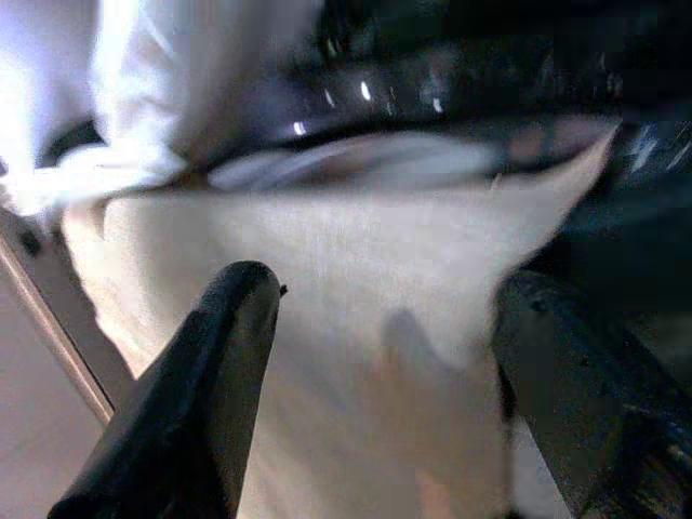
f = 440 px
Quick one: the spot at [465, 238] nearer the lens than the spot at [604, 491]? No.
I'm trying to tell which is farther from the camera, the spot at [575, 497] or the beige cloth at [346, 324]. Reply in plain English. The farther one is the beige cloth at [346, 324].
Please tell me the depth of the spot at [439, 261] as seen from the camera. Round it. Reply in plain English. I'd estimate 12 cm.
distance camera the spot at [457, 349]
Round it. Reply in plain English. The camera is 12 cm from the spot at [457, 349].
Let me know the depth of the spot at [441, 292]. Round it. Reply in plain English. Maybe 12 cm.
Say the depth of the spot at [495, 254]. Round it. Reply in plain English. The depth is 12 cm.
